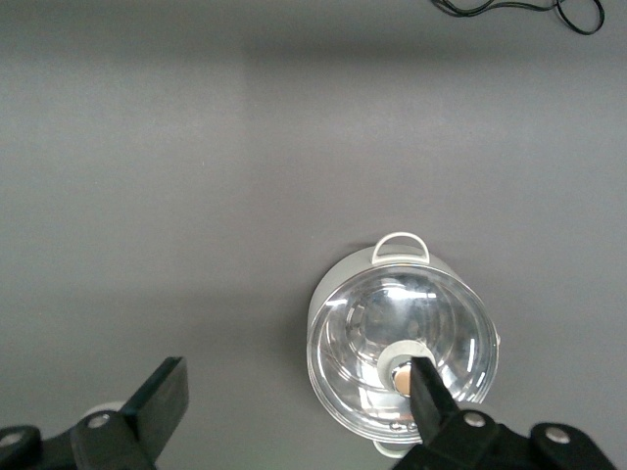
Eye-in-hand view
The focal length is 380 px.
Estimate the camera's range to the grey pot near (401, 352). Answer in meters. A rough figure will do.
About 0.43 m from the camera.
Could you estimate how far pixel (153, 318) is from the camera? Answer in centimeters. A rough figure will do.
It's about 62 cm away.
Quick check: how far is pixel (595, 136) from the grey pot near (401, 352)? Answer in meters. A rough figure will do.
approx 0.44 m
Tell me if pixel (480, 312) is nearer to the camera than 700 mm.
Yes
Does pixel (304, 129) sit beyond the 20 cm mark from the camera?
Yes
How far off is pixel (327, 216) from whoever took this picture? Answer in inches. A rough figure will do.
Close to 23 in.
